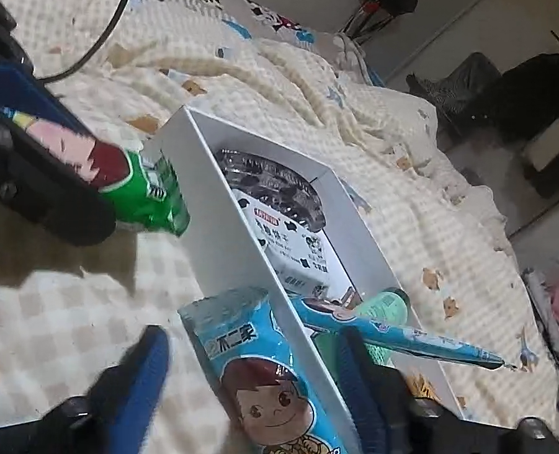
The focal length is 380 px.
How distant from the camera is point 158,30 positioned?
0.420 m

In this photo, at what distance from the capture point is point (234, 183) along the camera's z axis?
0.726ft

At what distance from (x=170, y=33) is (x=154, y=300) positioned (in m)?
0.418

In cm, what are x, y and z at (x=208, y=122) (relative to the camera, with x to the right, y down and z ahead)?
(-3.7, -5.6, 19.7)

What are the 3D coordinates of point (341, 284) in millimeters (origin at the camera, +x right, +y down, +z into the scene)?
(50, 46, 304)

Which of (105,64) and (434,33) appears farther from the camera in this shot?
(434,33)

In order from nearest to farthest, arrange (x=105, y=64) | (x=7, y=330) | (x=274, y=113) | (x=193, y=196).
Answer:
(x=7, y=330), (x=193, y=196), (x=105, y=64), (x=274, y=113)

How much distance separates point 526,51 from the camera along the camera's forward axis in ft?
6.826

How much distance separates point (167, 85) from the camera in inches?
12.54

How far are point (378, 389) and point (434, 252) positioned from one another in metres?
0.455

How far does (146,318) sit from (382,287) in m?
0.235

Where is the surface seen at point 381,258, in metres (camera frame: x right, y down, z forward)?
(0.088, 0.027, 0.319)

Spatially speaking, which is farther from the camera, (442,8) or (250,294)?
(442,8)

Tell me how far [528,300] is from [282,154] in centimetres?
53.2

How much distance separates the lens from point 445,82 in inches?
92.58

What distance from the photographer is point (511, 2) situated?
6.886 ft

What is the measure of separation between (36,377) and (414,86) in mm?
2574

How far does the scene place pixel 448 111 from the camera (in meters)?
2.197

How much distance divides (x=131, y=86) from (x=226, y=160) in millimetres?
156

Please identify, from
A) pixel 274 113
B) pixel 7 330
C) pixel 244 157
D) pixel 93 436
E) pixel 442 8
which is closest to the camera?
pixel 93 436

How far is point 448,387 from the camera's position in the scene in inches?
11.25

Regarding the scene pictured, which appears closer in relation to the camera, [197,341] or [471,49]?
[197,341]

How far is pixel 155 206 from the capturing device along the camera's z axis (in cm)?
11.8
